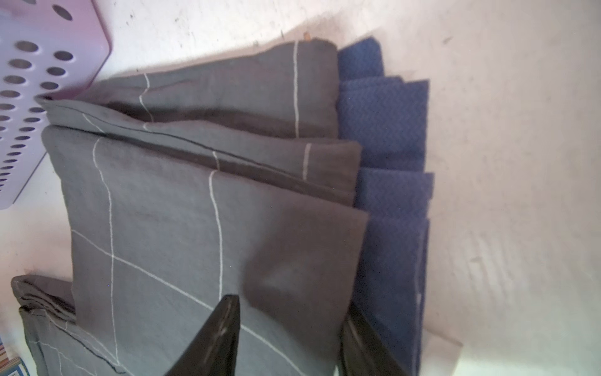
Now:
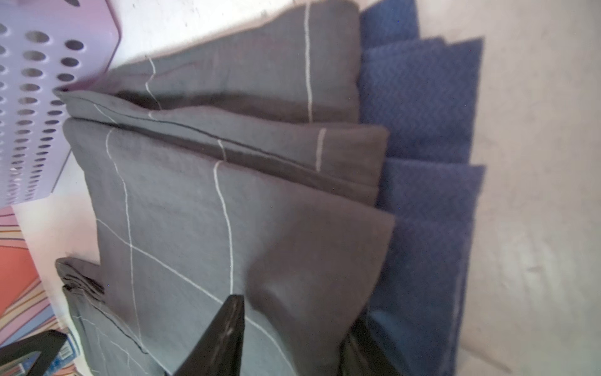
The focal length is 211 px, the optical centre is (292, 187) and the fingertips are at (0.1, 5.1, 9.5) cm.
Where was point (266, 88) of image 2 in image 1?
[258, 107]
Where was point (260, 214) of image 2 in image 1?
[252, 219]
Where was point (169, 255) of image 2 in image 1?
[155, 263]
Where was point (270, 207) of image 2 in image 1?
[261, 212]
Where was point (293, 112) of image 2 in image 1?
[281, 129]
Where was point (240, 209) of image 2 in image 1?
[232, 215]
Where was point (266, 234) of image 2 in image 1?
[257, 237]
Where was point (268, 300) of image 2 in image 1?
[258, 299]
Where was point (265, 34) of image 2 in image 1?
[259, 62]
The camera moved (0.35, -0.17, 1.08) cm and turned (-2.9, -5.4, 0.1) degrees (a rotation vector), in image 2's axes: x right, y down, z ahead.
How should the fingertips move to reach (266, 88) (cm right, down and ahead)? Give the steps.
Same point in image 1: (258, 107)
Lens distortion: small
With the camera's turn undone = (258, 107) rotated by (2.9, 5.4, -0.1) degrees = (278, 96)
Parallax in x = 278 - 266 = 12 px
Pixels from centre = 278 - 292 = -14 px
Depth = (focal length * move right - pixels from centre * move ahead) / parallax = (211 * 0.35 - (-14) * 1.08) / 12 = (73.85 - (-15.12)) / 12 = 88.97 / 12 = 7.4 cm
Right of the camera ~ -0.9 cm
Down from the camera ~ -3.3 cm
Offset = (right, down, depth) - fingertips = (-0.9, -3.3, 7.4) - (0.1, 5.1, 9.5) = (-1.0, -8.4, -2.1) cm
Would closing now pinch that exact spot? no
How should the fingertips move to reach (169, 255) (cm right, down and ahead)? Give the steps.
Same point in image 1: (155, 263)
Lens distortion: small
With the camera's turn undone = (155, 263) rotated by (2.9, 5.4, -0.1) degrees = (184, 248)
Parallax in x = 184 - 169 = 15 px
Pixels from centre = 184 - 292 = -108 px
Depth = (focal length * move right - pixels from centre * move ahead) / parallax = (211 * 0.35 - (-108) * 1.08) / 15 = (73.85 - (-116.64)) / 15 = 190.49 / 15 = 12.7 cm
Right of the camera ~ -7.4 cm
Down from the camera ~ 3.8 cm
Offset = (right, down, depth) - fingertips = (-7.4, 3.8, 12.7) - (0.1, 5.1, 9.5) = (-7.5, -1.3, 3.2) cm
Would closing now pinch that exact spot? no
